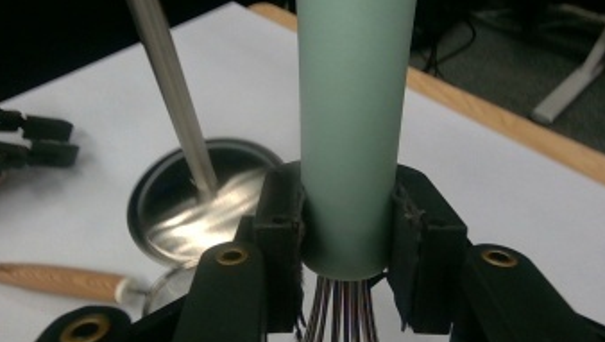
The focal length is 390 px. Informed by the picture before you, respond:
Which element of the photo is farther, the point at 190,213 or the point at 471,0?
the point at 471,0

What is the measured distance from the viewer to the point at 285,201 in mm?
86

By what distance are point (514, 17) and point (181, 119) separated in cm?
196.9

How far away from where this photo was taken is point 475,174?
1.175 feet

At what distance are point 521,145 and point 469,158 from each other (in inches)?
2.27

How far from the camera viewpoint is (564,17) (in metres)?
1.699

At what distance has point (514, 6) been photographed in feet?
5.457

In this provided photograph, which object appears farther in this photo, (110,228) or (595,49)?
(595,49)

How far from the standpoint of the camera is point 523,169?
0.360m

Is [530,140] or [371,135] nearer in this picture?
[371,135]

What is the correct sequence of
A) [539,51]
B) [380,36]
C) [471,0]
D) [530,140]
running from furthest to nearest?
[471,0] > [539,51] > [530,140] > [380,36]

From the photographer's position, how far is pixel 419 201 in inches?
3.27

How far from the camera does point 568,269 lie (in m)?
0.291

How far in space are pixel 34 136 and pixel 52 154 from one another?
4.1cm

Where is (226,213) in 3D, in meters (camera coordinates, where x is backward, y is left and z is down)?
(-0.331, 0.065, 0.037)

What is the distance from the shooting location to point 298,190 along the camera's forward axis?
91 millimetres

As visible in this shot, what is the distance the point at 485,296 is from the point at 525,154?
363 mm

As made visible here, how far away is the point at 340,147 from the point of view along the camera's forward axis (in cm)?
8.3

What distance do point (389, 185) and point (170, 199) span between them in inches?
11.46

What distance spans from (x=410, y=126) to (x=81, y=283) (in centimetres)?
32.9

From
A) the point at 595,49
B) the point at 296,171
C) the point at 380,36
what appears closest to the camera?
the point at 380,36

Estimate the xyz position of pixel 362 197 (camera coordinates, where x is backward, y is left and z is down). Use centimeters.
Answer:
(-8.7, -1.3, 0.6)

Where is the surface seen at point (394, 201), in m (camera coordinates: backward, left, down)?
(-0.090, -0.021, 0.007)
